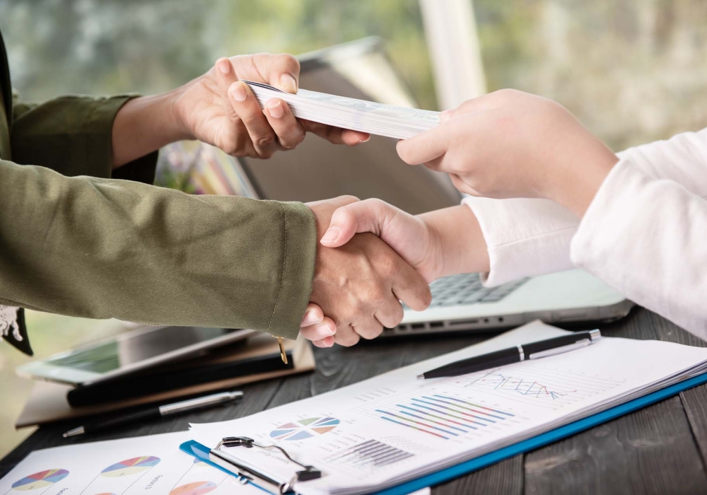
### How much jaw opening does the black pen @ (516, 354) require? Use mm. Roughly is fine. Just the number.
11

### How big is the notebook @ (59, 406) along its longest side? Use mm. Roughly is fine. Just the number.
247

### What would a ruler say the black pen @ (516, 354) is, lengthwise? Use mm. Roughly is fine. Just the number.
138

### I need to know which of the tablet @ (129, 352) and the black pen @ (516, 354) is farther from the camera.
tablet

